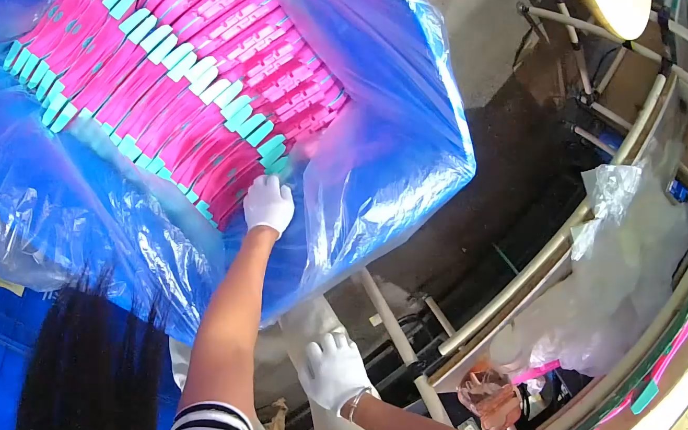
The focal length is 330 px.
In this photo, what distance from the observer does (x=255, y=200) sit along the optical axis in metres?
0.554

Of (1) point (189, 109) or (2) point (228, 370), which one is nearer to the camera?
(2) point (228, 370)

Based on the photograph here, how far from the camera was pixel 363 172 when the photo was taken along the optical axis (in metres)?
0.449

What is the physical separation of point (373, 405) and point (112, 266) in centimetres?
41.2

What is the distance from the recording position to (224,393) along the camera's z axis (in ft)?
0.879

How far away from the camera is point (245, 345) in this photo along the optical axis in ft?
1.092

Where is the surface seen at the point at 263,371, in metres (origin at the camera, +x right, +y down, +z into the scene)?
(-0.355, 0.716, 1.332)

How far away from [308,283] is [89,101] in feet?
1.618

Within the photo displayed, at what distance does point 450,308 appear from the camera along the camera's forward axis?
1.378 metres

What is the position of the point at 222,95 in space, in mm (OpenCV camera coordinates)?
(-203, -216, 515)

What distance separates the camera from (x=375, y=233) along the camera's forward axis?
1.463ft

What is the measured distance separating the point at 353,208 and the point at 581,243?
408 millimetres

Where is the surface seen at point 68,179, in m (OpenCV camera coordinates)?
(-0.357, -0.063, 0.313)

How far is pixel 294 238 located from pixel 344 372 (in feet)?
0.755

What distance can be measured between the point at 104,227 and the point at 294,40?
457 mm

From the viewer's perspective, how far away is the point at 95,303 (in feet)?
1.105

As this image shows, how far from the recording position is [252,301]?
38.9 cm

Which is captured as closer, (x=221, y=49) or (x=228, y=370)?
(x=228, y=370)

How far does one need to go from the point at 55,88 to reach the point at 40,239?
299mm

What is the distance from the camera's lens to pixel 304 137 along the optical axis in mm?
616
